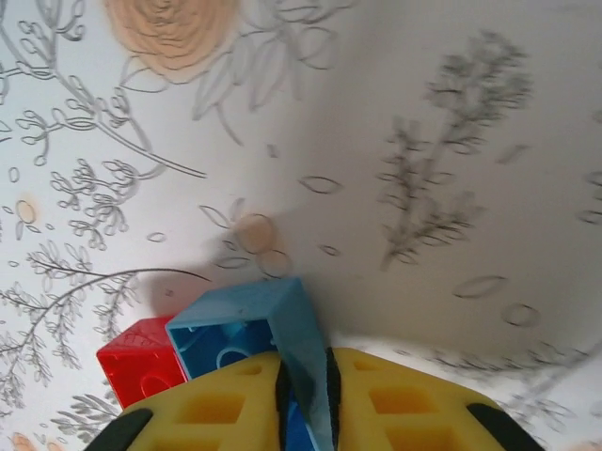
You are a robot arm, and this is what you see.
In terms of distance to the camera, which is greater: the surface at (282,311) or the surface at (83,413)?
(A) the surface at (282,311) (B) the surface at (83,413)
B
I need to know if the surface at (546,119) is closer than 1.5 inches to the camera.
(A) No (B) Yes
A
Is the surface at (103,61) nearer to the camera than the surface at (102,287), or the other way round?
(A) the surface at (102,287) (B) the surface at (103,61)
B
Distance of the surface at (12,279) from the lens?
(A) 8.9 inches (B) 5.9 inches
B
What distance separates the surface at (13,227) from the camera?
(A) 0.7 inches (B) 1.4 inches (C) 5.4 inches (D) 2.8 inches
C
Quick check: how far is the surface at (12,279) from the surface at (103,61)?
(A) 14.6 inches (B) 27.3 inches (C) 4.1 inches (D) 7.8 inches
C
How far is the surface at (83,413) to the surface at (282,311)?
(A) 5.4 inches (B) 3.1 inches
A
